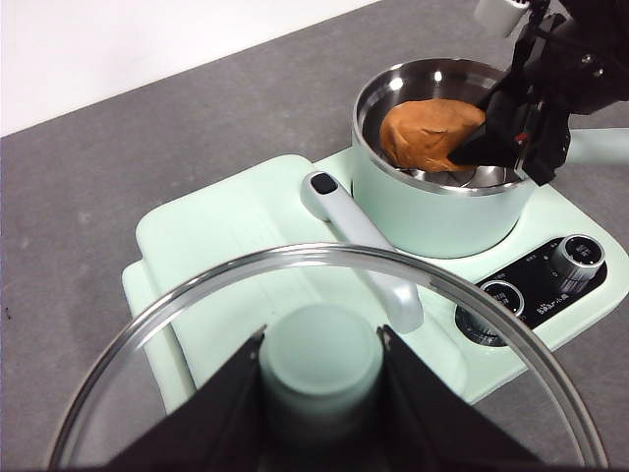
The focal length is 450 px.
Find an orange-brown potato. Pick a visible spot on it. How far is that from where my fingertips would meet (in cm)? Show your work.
Where the fingertips would meet: at (325, 343), depth ~ 12.3 cm
Orange-brown potato: at (420, 132), depth ~ 36.0 cm
Ahead = object depth - fingertip depth = 36.0 - 12.3 = 23.7 cm
Right of the fingertips ~ 7.8 cm
Down from the fingertips ~ -11.4 cm
Straight-line distance = sqrt(ahead**2 + right**2 + down**2) = sqrt(23.7**2 + 7.8**2 + (-11.4)**2) = 27.4 cm
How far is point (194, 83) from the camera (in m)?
0.636
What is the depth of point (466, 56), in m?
0.642
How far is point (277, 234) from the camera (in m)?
0.360
